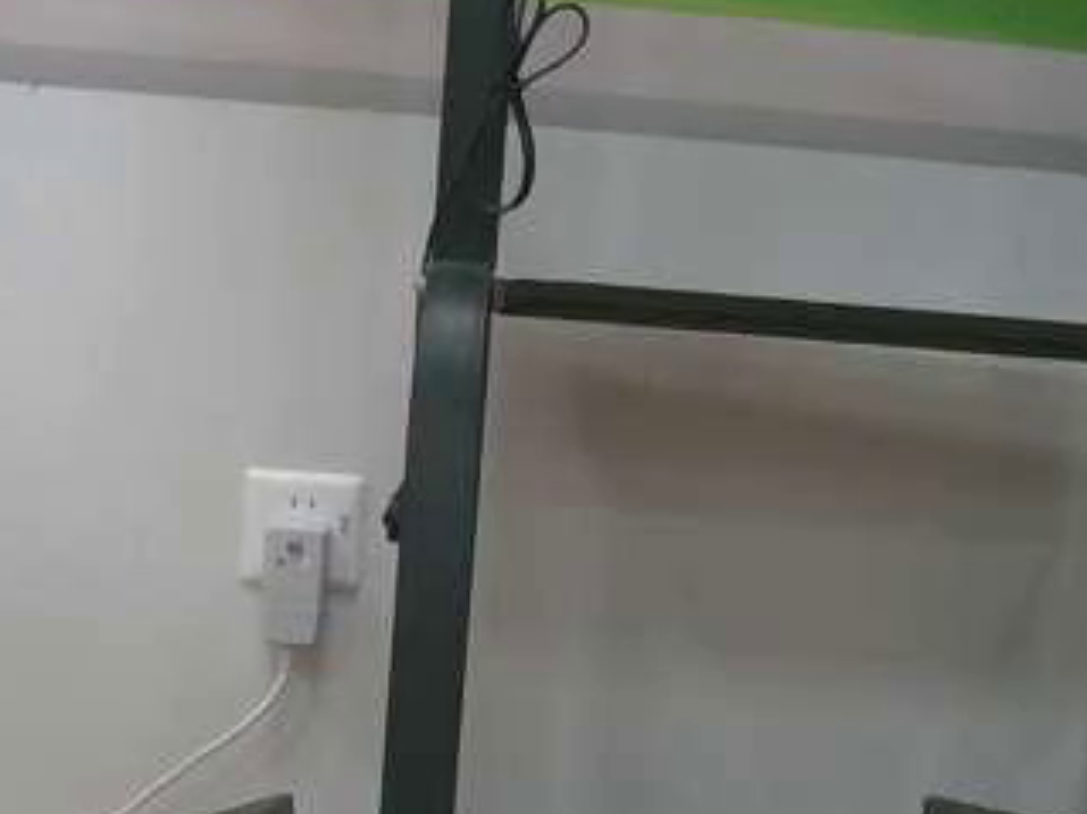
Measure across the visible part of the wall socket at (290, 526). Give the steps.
Actual size ≈ 8.6 cm
Opposite edges: (245, 523), (363, 533)
Apparent size = √((363 − 245)² + (533 − 523)²) = 118 px
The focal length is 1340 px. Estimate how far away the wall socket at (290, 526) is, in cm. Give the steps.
Depth = focal length × actual size / apparent size = 1340 × 8.6 / 118 = 97.7 cm
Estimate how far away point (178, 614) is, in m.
0.986
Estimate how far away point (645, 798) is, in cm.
104.2
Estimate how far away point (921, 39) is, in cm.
94.6
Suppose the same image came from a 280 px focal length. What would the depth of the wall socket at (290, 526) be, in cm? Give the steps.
Depth = focal length × actual size / apparent size = 280 × 8.6 / 118 = 20.4 cm
